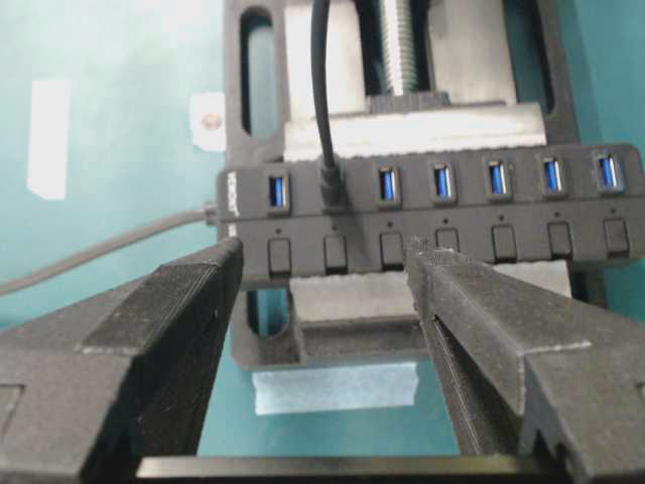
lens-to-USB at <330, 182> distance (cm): 22.6
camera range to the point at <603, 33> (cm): 32.4
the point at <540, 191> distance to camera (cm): 24.5
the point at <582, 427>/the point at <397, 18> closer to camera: point at <582, 427>
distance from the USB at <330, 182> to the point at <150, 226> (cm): 8.0
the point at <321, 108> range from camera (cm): 18.3
